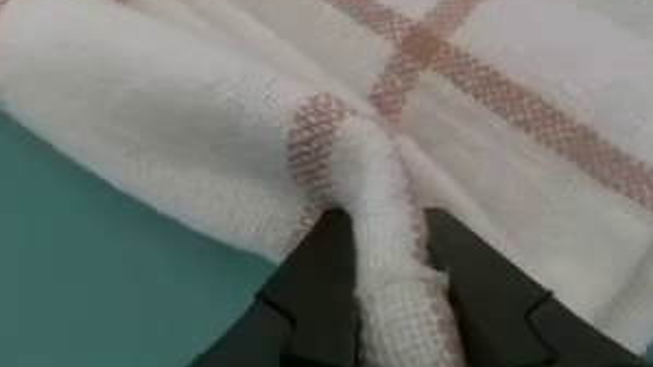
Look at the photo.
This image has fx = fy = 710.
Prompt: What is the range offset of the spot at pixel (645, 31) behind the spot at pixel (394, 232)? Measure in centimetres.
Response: 6.3

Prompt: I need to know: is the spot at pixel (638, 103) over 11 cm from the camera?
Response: Yes

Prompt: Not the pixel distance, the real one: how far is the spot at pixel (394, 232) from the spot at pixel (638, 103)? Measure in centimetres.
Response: 8.5

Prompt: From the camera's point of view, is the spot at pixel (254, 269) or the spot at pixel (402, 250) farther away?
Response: spot at pixel (254, 269)

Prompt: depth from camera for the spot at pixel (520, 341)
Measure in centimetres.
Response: 6.7

